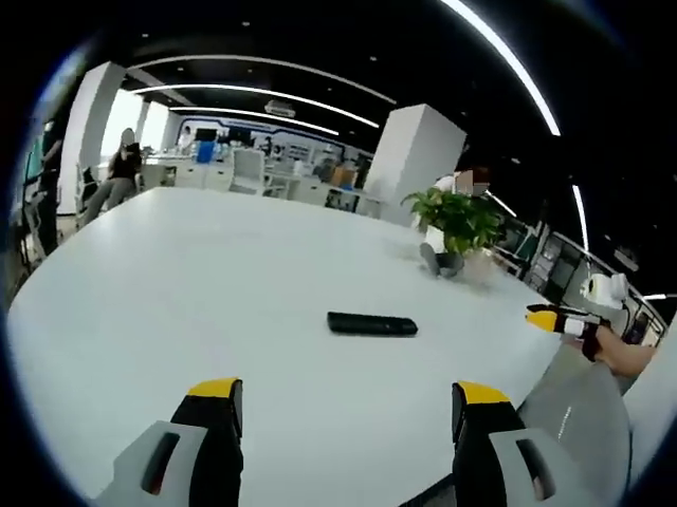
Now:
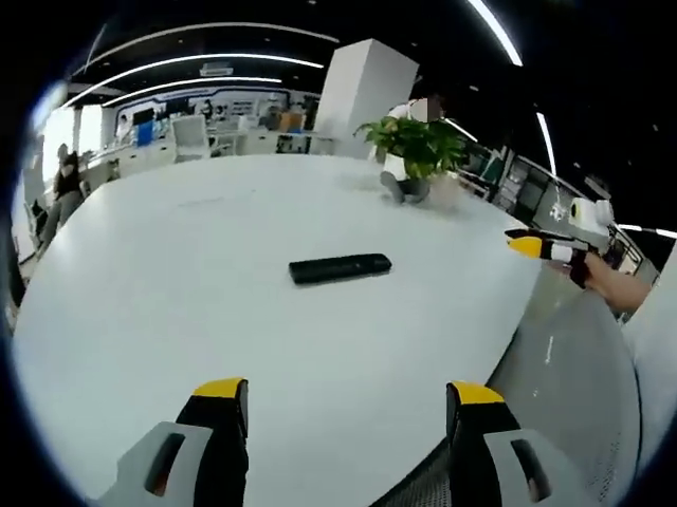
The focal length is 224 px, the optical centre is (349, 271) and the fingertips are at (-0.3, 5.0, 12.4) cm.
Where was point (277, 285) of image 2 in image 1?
[311, 329]
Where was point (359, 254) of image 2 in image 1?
[390, 316]
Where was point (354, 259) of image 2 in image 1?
[386, 320]
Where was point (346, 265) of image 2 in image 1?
[377, 324]
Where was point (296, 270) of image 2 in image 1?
[333, 320]
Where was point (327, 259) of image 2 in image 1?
[361, 315]
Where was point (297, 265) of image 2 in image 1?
[335, 315]
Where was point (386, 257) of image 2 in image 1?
[414, 322]
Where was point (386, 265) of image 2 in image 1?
[413, 330]
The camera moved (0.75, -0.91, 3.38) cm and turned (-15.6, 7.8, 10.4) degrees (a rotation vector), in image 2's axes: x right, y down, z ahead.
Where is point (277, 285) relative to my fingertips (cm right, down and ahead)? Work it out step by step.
In image 1: (311, 329)
Lens distortion: too large to triangulate
Depth ≈ 27.0 cm
Right of the camera ≈ -9.0 cm
Down from the camera ≈ 1.8 cm
From the fingertips = (right, down, depth) − fingertips = (-9.0, 1.8, 27.0) − (-0.3, 5.0, 12.4) = (-8.7, -3.2, 14.6) cm
Between the fingers? no
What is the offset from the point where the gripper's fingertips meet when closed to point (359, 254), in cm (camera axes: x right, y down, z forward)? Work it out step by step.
In image 1: (390, 316)
Lens distortion: small
Without the rotation = (390, 316) rotated by (15.6, -7.8, -10.4) degrees = (360, 249)
Disparity in y = 249 − 254 = -5 px, too small to triangulate
Depth ≈ 33.9 cm
Right of the camera = (x − centre x) × depth ÷ focal length = (359 − 349) × 33.9 ÷ 224 = 1.5 cm
Down from the camera = (y − centre y) × depth ÷ focal length = (254 − 271) × 33.9 ÷ 224 = -2.6 cm
From the fingertips = (right, down, depth) − fingertips = (1.5, -2.6, 33.9) − (-0.3, 5.0, 12.4) = (1.8, -7.6, 21.5) cm
Between the fingers? no
